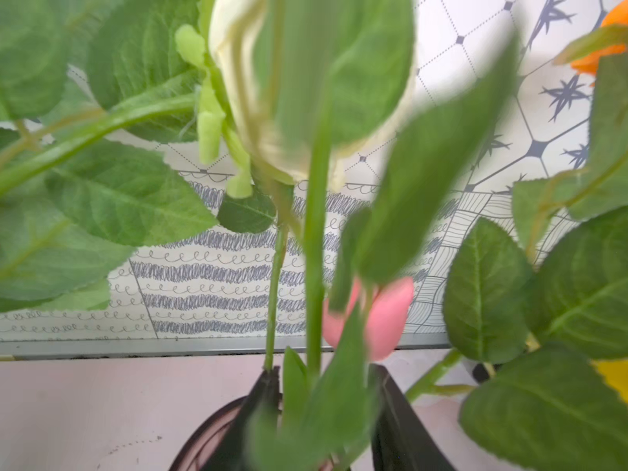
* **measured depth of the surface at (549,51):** 24.7 cm.
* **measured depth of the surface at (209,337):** 44.1 cm.
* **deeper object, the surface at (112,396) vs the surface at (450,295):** The surface at (112,396).
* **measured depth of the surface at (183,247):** 33.7 cm.
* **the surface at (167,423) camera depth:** 33.6 cm.
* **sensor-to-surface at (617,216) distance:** 8.0 cm.
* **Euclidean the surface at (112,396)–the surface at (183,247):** 20.6 cm.
